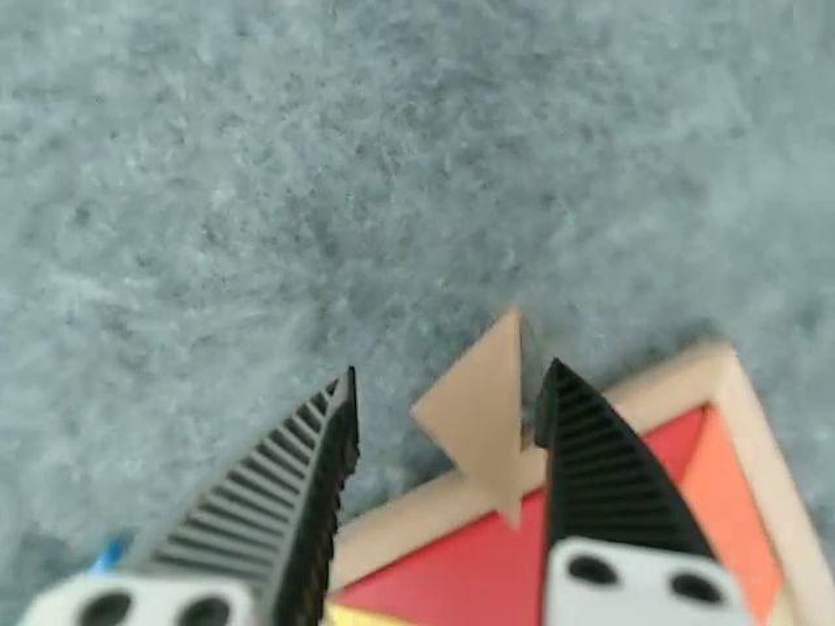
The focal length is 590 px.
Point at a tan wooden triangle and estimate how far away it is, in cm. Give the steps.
Location: (471, 410)
Edges: (415, 418), (519, 417)
Size in pixels = sqrt((519 - 415)^2 + (418 - 417)^2) = 104 px
Real size ≈ 2.5 cm
Distance from the camera = focal length * real size / size in pixels = 590 * 2.5 / 104 = 14.2 cm
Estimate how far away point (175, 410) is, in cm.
14.0
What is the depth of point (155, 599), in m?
0.070
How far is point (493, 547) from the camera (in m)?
0.139
